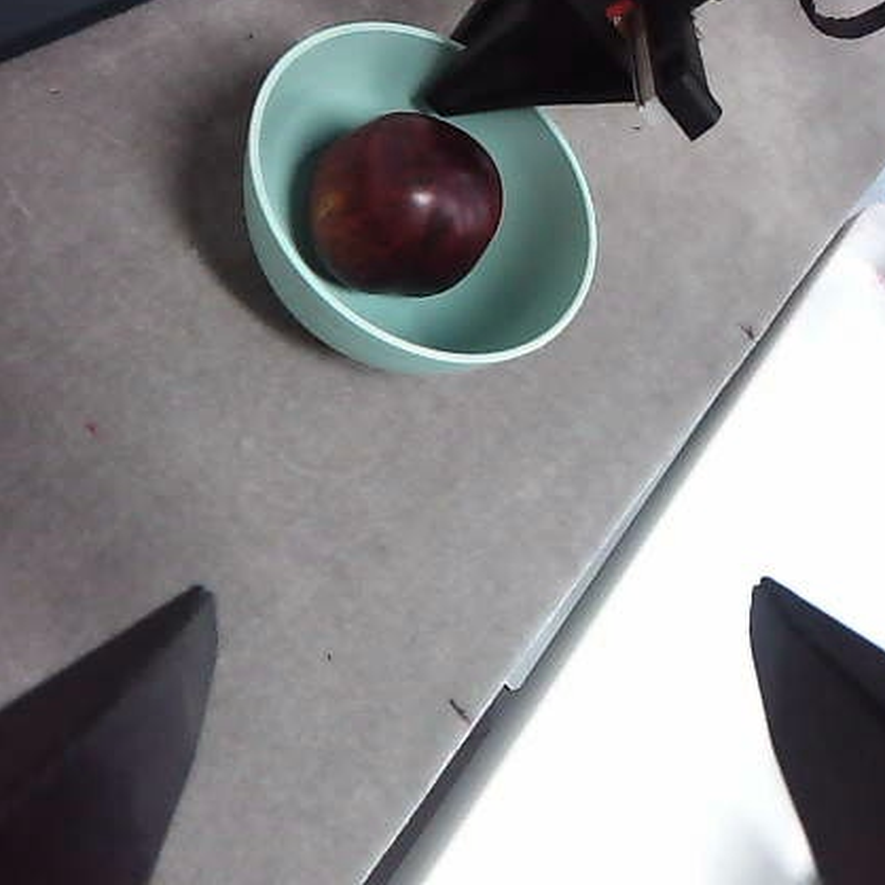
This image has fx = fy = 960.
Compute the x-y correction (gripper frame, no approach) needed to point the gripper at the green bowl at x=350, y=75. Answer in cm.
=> Left: 4.7 cm / up: 5.3 cm
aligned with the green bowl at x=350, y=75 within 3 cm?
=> No
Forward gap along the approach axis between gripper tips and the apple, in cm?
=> Roughly 18.8 cm
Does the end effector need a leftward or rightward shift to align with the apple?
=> Left
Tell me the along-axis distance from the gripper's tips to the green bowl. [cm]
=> Roughly 23.8 cm
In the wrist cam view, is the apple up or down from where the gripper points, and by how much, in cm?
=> Up: 2.1 cm
